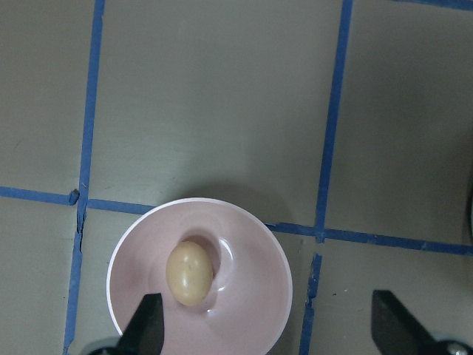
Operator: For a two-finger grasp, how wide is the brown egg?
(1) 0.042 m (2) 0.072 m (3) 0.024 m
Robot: 1
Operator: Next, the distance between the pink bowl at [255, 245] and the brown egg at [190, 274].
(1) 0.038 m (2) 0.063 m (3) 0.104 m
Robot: 2
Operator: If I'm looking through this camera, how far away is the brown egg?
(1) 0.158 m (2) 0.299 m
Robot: 2
